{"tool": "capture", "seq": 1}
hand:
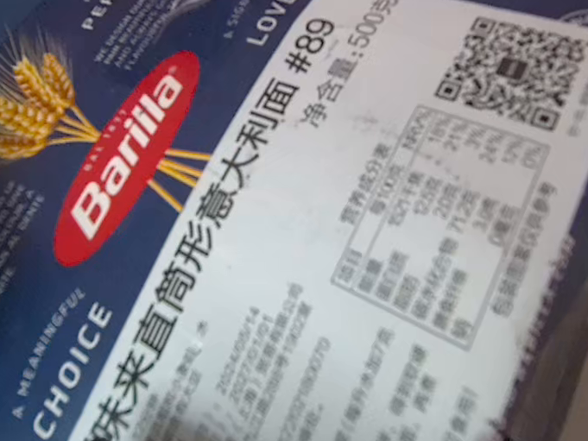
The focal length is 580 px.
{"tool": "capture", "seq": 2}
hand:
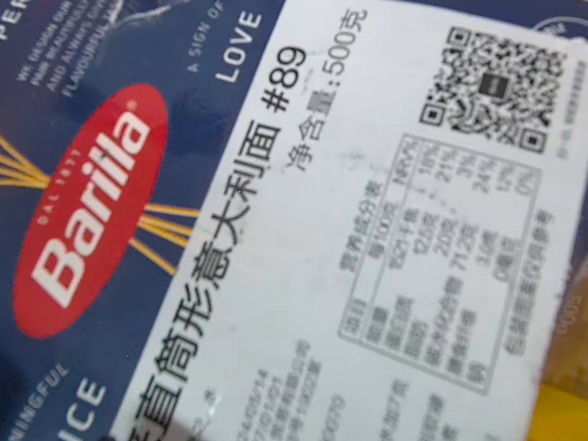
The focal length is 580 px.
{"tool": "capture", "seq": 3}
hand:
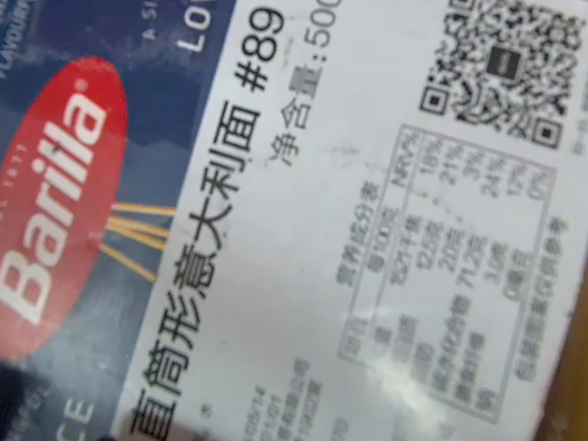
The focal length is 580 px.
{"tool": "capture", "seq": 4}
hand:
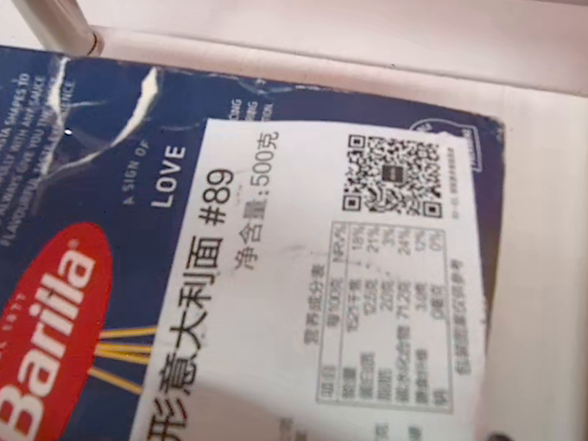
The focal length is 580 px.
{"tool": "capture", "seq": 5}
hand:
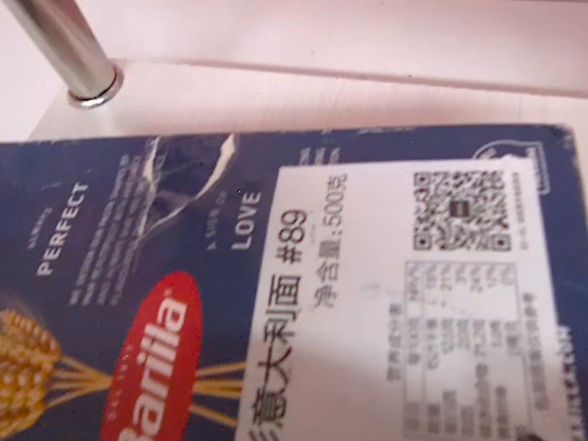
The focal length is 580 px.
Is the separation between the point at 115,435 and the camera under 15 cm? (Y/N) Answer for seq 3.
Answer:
Y
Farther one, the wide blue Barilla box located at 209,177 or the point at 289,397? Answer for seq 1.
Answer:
wide blue Barilla box located at 209,177
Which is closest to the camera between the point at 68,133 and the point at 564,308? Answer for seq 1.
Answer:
point at 564,308
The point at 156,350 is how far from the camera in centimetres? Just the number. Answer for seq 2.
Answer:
12
